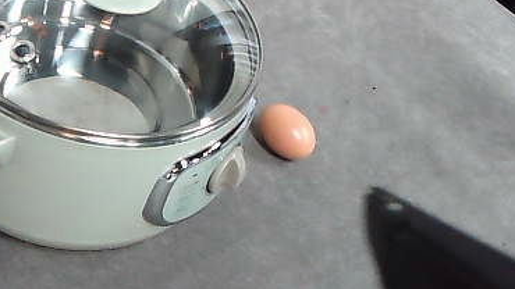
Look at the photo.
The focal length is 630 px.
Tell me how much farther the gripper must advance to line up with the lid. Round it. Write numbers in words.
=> Forty-two centimetres
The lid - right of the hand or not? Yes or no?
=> No
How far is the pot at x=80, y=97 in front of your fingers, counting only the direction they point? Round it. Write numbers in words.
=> Thirty-nine centimetres
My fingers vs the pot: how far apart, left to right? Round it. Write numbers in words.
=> Left: eight centimetres
